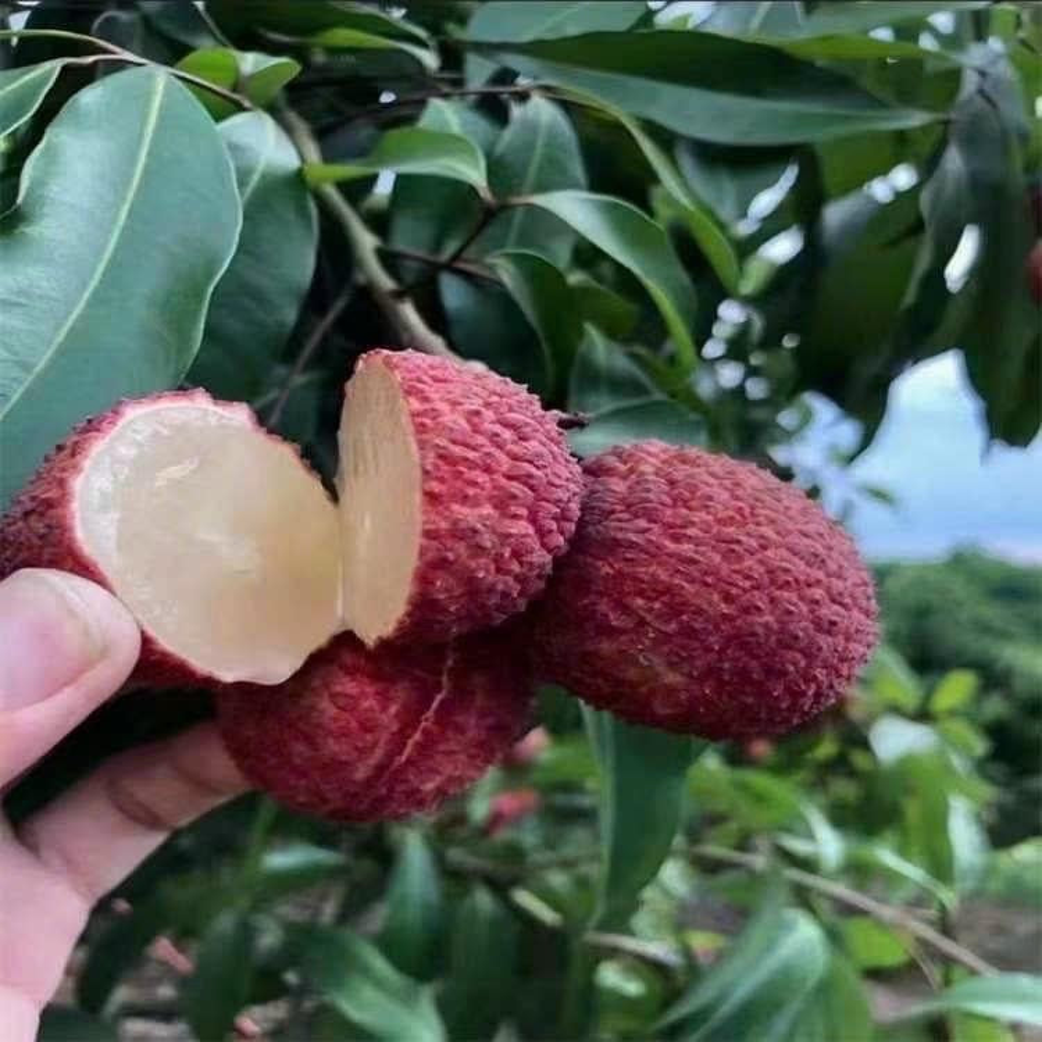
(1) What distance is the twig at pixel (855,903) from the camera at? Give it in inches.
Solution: about 26.0 in
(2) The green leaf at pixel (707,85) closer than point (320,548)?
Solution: nope
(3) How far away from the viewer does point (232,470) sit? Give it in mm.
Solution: about 400 mm
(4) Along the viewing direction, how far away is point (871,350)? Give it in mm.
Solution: about 578 mm
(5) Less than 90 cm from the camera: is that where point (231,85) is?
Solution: yep
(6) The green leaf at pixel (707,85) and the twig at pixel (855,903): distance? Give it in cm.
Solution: about 27.0 cm
